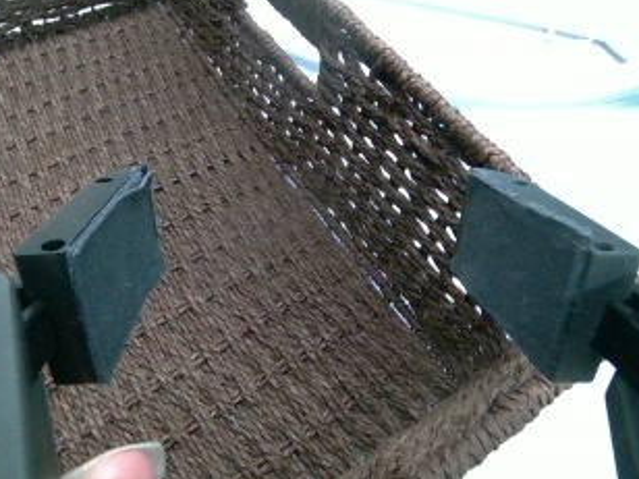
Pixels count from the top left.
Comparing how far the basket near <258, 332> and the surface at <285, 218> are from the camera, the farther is the surface at <285, 218>.
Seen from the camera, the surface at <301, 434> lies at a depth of 0.206 m.
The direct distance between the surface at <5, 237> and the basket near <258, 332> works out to 0.150 m.
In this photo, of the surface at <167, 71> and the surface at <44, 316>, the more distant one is the surface at <167, 71>.
